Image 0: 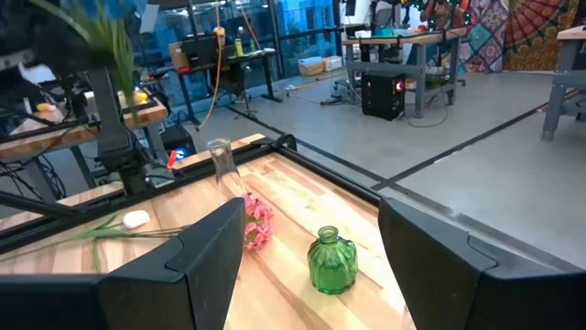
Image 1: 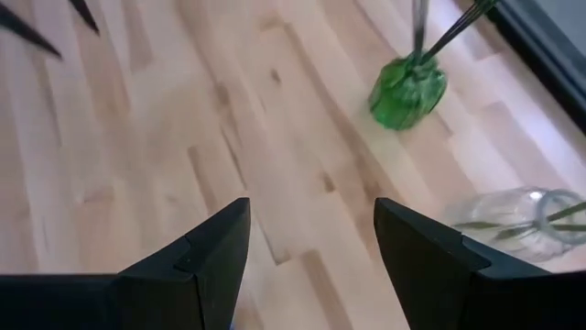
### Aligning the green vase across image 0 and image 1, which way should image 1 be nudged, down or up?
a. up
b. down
b. down

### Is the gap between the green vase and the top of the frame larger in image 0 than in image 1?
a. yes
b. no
a. yes

